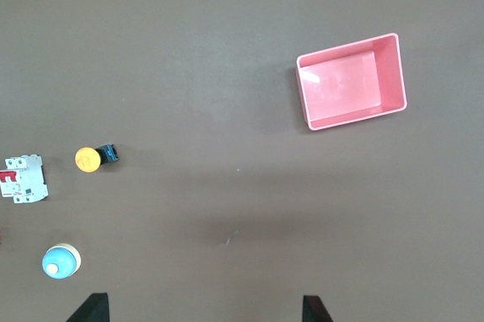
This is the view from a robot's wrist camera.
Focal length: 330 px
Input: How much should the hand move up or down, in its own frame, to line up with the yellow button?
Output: 6.0 cm up
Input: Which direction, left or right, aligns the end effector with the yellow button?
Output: left
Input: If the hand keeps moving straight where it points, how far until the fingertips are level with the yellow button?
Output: 35.3 cm
